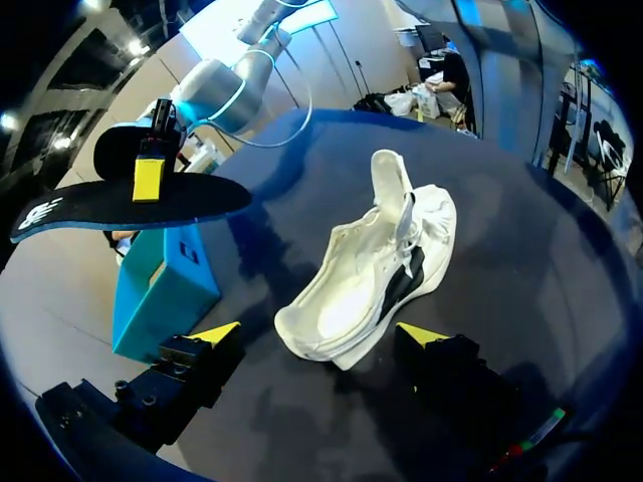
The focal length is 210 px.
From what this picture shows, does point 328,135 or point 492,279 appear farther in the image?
point 328,135

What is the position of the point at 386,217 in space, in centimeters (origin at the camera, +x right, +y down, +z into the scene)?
(7.3, -3.1, 22.2)

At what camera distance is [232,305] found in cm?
37.1

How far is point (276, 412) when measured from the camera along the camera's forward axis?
0.23 meters

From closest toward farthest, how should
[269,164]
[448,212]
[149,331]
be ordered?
[448,212] < [149,331] < [269,164]

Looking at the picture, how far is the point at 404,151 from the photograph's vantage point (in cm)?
40.9

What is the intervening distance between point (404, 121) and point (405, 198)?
0.48 meters

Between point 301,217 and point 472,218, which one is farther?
point 301,217

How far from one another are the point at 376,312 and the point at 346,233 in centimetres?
8.4

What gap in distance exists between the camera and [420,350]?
7.7 centimetres

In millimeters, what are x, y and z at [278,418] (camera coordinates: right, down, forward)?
(-58, 246, 226)

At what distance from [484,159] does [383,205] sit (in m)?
0.32

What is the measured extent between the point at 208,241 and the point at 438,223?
0.54 metres

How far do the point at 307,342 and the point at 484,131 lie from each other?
0.91 meters

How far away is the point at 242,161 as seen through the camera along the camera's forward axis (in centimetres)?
73.7

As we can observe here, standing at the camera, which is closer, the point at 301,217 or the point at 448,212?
the point at 448,212

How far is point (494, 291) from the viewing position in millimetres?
204

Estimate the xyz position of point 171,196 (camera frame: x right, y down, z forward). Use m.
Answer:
(-0.109, -0.037, 0.126)

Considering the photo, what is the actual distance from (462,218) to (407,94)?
7.604 ft

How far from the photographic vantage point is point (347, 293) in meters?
0.24

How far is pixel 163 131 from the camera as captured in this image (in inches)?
5.87

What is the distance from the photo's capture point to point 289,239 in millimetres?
400

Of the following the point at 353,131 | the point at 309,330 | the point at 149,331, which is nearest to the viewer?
the point at 309,330
